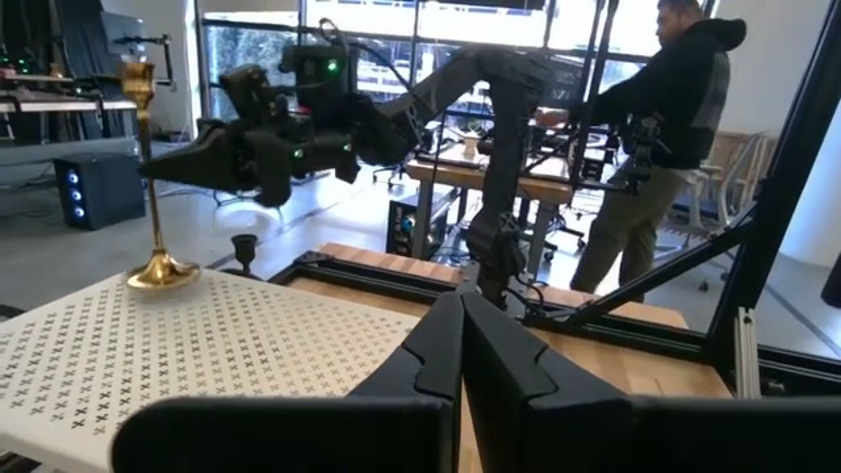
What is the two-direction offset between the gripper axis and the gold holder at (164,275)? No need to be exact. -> Left by 27 cm, down by 12 cm
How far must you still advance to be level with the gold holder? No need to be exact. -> About 29 cm
